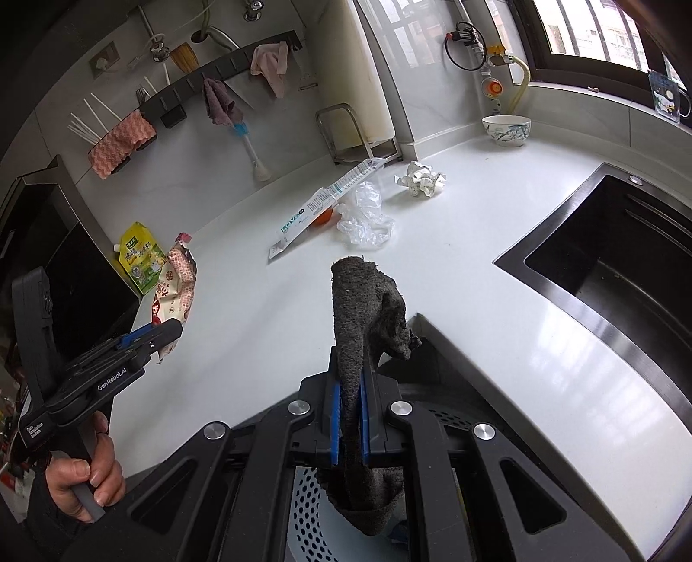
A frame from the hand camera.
Q1. Range to point (181, 112)? Report lengths in cm. Reply in plain English.
A1. 43.1 centimetres from the camera.

Q2. What's the depth to point (394, 68)? Report lengths in cm. Reply in plain English.
A2. It's roughly 38.2 centimetres from the lens.

Q3. Does the camera see point (402, 415) at a greater distance than point (314, 304)? Answer yes or no.
A3. no

Q4. Checking: how far is point (209, 361) from my camera right now? Report lengths in cm. Reply in plain English.
A4. About 28.5 centimetres from the camera.

Q5. Could you figure out which of point (184, 282) and point (241, 208) is farther away? Reply in plain English.
A5. I think point (241, 208).

Q6. Estimate the true distance between point (181, 112) and point (184, 282). Report lengths in cm. Reply in plain English.
A6. Estimated: 54.6 centimetres.

